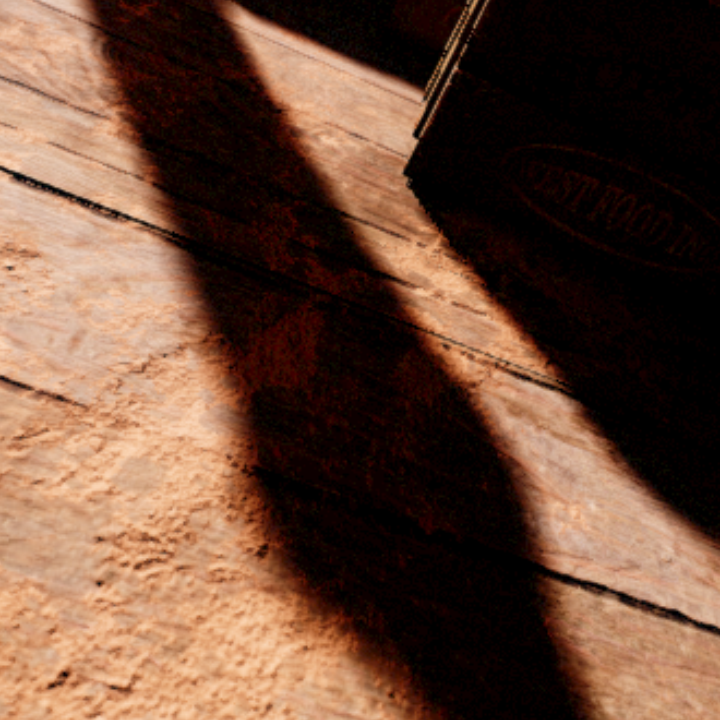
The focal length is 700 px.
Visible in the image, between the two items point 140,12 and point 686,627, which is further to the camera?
point 140,12

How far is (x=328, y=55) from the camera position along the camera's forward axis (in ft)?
6.72

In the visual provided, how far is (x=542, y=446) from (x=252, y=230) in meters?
0.64

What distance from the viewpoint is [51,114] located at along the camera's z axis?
1314 mm

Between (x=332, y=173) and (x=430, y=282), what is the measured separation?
39cm

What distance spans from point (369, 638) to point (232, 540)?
0.19m

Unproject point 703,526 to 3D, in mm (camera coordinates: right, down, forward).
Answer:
(568, 266, 1182)

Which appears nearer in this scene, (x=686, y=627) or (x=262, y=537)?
(x=262, y=537)

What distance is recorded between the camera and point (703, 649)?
3.30 feet

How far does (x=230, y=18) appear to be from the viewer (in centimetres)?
196

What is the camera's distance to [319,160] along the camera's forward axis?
1596 mm

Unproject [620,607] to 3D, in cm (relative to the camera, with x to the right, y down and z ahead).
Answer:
(36, 33, 100)

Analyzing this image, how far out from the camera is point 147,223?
1.17 m

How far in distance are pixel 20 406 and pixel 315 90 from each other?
1.29 meters

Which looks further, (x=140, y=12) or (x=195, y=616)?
(x=140, y=12)

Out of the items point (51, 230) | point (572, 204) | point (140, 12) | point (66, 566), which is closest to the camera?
point (66, 566)

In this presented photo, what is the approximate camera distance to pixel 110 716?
69 cm

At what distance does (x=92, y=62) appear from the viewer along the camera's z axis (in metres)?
1.52

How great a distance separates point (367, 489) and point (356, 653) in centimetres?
22

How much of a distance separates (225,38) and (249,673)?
5.42 ft

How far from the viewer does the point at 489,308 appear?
1417 mm

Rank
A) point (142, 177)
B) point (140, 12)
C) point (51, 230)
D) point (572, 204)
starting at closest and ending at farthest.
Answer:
point (51, 230) → point (142, 177) → point (572, 204) → point (140, 12)

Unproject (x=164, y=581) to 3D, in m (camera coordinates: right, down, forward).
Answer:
(-0.21, 0.23, 0.79)
